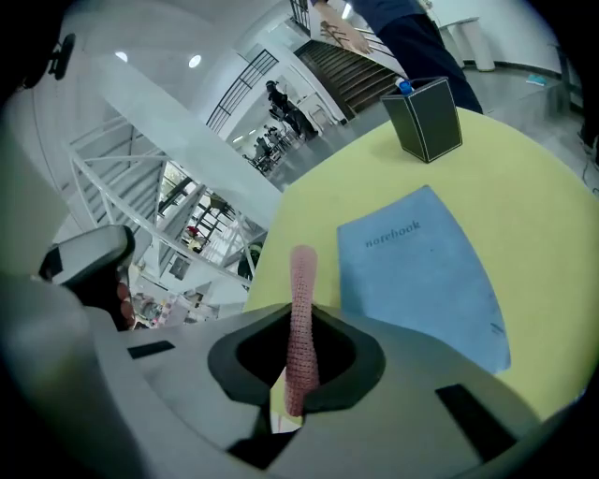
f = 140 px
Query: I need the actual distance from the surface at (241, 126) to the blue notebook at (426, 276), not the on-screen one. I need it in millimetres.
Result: 6889 millimetres.
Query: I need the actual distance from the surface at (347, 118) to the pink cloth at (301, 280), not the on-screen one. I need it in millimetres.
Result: 2587 millimetres.
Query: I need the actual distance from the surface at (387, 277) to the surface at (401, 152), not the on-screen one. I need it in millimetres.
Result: 261 millimetres.
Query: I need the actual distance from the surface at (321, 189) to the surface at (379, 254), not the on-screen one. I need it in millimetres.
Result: 255 millimetres.
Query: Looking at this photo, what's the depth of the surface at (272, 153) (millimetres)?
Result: 4359 millimetres.
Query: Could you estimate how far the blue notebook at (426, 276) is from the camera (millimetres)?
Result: 108 millimetres.
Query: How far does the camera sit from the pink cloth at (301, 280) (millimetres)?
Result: 102 millimetres.
